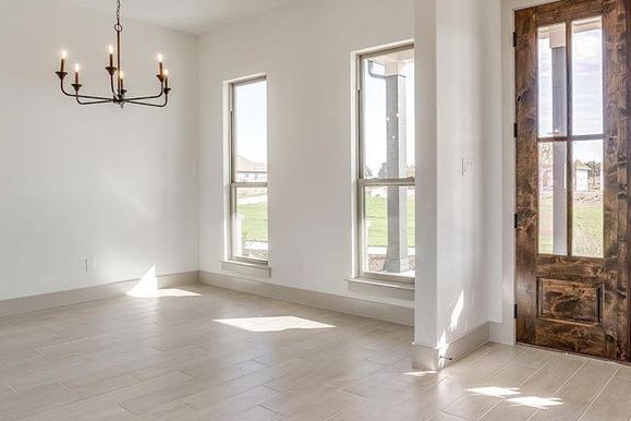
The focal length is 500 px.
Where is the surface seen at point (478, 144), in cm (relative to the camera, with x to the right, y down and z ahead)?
(123, -49, 357)

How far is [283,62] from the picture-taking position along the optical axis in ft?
18.0

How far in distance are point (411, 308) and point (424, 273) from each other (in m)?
1.21

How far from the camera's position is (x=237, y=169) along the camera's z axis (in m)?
6.41

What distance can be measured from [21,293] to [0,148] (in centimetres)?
142

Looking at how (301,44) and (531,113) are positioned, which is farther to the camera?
(301,44)

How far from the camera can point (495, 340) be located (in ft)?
12.0

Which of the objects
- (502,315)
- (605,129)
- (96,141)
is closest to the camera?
(605,129)

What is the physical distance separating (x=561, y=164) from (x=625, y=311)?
1055 millimetres

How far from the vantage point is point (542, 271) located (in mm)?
3407

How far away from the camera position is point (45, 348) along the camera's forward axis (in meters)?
4.15

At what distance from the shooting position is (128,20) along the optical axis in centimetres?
598

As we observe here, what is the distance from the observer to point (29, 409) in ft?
9.89

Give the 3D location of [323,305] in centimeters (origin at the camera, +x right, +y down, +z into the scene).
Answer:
(10, 97, 515)

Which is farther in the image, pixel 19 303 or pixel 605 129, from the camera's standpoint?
pixel 19 303

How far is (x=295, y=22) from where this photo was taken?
17.4 feet

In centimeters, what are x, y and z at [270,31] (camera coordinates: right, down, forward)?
(-48, -202, 561)

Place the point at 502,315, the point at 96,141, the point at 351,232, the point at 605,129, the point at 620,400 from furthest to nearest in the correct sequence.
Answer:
the point at 96,141 > the point at 351,232 > the point at 502,315 > the point at 605,129 > the point at 620,400

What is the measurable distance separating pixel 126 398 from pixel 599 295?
3.03m

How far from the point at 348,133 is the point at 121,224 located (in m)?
2.93

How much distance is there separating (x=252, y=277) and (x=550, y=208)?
364cm

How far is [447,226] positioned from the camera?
3.26 m
